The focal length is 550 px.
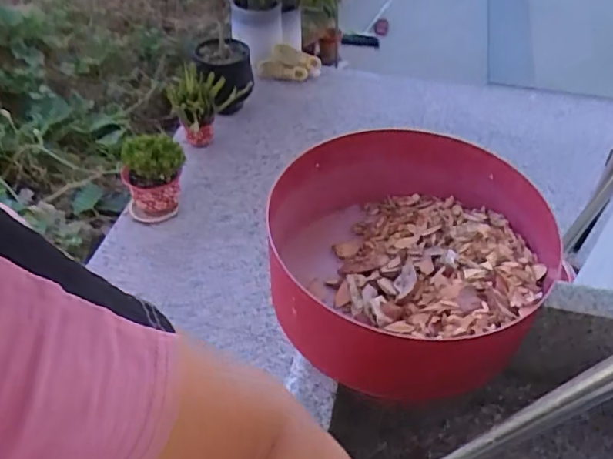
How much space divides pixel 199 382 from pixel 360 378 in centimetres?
36.4

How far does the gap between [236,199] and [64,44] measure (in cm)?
127.8

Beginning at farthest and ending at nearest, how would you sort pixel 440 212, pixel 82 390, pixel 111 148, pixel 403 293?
pixel 111 148 → pixel 440 212 → pixel 403 293 → pixel 82 390

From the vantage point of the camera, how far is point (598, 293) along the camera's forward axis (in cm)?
73.0

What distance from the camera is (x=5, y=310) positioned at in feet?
0.592

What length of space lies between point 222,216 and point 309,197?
99.6 centimetres

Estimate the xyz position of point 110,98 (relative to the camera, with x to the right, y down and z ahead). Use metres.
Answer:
(-0.874, -0.585, 2.465)

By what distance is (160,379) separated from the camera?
232 millimetres

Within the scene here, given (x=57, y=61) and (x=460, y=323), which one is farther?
(x=57, y=61)

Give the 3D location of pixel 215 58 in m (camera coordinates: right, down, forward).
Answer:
(-0.314, -0.590, 1.905)

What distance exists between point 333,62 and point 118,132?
38.22 inches

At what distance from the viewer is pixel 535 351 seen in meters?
0.780

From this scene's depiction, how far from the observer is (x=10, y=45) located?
2.308 m

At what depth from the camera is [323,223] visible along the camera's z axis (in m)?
0.834

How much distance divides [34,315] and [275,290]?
450 mm

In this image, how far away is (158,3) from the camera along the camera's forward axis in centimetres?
259.7

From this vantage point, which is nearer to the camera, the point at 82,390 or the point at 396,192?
the point at 82,390

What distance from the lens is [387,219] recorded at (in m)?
0.812

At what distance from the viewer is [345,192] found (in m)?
0.811

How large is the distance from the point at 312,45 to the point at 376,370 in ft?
6.596

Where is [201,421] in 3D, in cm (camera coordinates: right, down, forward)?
(-5.0, 9.1, 26.2)

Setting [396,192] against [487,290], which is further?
[396,192]

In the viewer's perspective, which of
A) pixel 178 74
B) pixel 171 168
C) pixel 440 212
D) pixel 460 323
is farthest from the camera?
pixel 178 74
